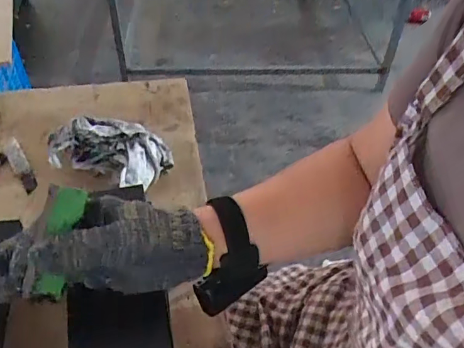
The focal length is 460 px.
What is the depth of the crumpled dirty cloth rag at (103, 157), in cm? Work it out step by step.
Endpoints: (52, 132), (172, 168)
Actual size ≈ 16.1 cm
Apparent size = √((172 − 52)² + (168 − 132)²) = 125 px
Distance from the camera = focal length × actual size ÷ apparent size = 460 × 16.1 ÷ 125 = 59.2 cm
